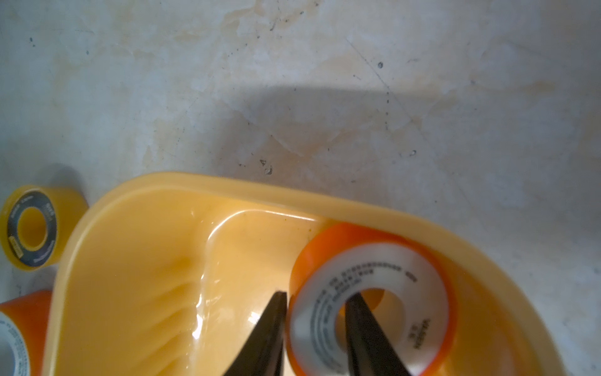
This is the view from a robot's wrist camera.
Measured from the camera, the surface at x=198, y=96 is 6 inches away.
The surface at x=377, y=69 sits 5 inches from the camera.
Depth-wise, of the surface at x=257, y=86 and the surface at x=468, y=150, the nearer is the surface at x=468, y=150.
